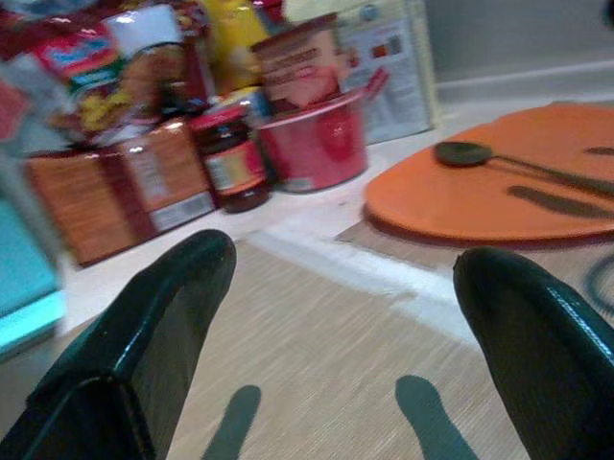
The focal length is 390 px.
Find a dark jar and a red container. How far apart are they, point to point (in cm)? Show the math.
Dark jar: pixel (231, 160), depth: about 39.8 cm
Red container: pixel (317, 148), depth: about 38.2 cm
Difference in the image plane: about 8.8 cm
Depth difference = 39.8 - 38.2 = 1.6 cm
Distance = sqrt(difference in the image plane^2 + depth difference^2) = sqrt(8.8^2 + 1.6^2) = 8.9 cm
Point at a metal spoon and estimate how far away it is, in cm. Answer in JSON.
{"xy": [453, 153], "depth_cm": 34.9}
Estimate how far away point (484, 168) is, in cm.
32.0
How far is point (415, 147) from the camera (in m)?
0.450
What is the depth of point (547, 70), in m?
0.441
